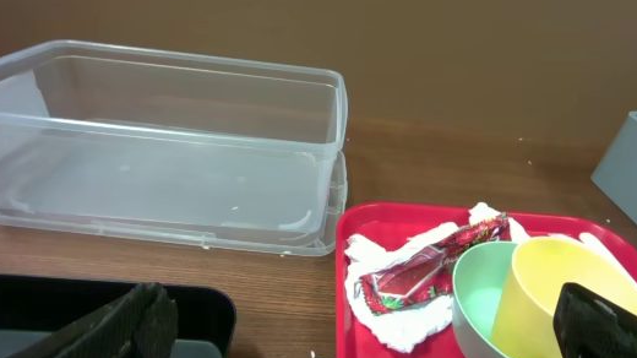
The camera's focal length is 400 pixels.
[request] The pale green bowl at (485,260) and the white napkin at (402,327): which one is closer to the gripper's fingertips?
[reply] The white napkin.
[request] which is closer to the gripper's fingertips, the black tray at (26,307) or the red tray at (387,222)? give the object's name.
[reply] The black tray.
